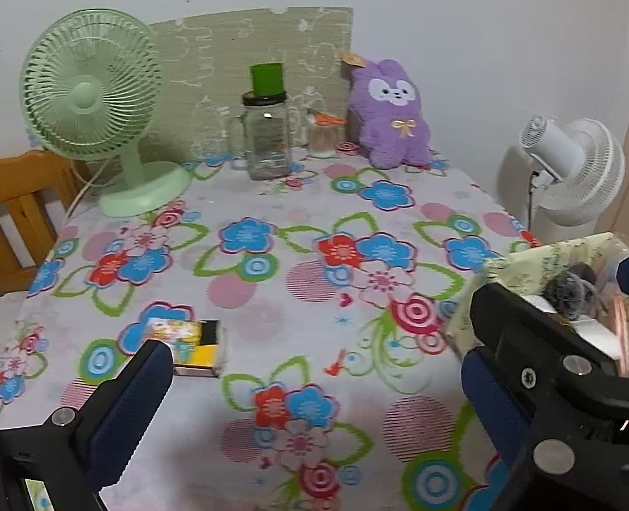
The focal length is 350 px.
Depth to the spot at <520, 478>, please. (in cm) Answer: 3.9cm.
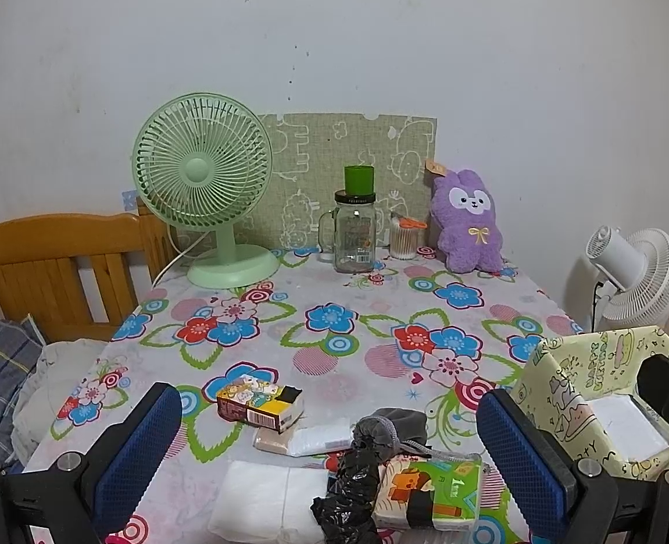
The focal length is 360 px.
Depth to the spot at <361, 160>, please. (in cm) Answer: 71.5cm.
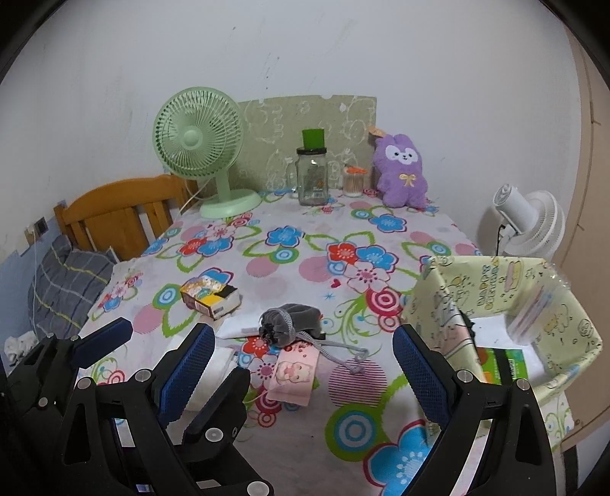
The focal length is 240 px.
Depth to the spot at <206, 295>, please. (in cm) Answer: 27.6cm.
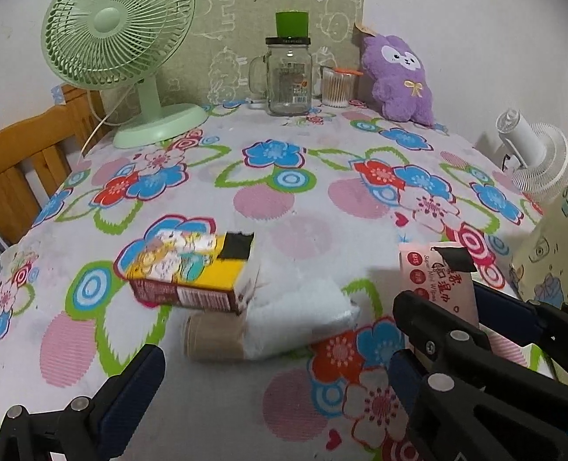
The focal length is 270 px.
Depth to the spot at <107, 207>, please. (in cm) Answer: 24.4cm.
